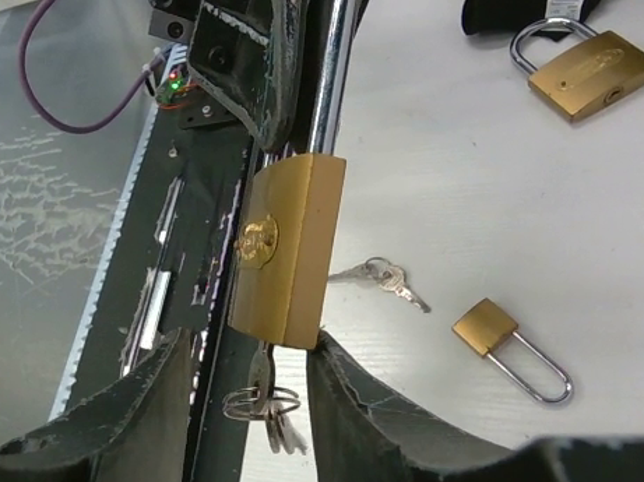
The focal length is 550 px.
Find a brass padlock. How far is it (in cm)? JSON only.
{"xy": [601, 70], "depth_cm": 38.1}
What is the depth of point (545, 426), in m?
0.305
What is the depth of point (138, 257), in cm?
48.0
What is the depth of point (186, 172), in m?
0.509
